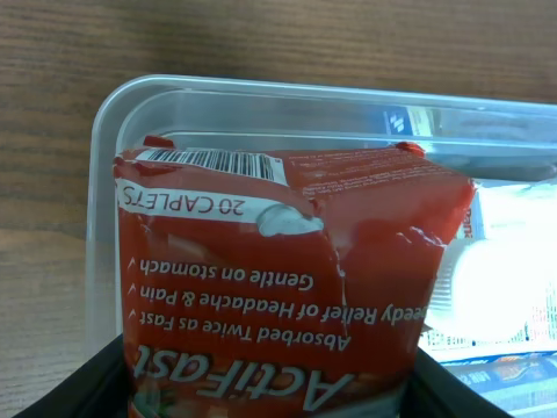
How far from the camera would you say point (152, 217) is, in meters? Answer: Looks like 0.061 m.
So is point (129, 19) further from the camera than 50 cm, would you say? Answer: no
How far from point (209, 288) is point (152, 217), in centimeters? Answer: Around 1.5 cm.
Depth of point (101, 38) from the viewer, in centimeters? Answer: 19.7 cm from the camera.
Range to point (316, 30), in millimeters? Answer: 242 mm.
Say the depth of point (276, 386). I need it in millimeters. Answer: Depth: 66 mm.
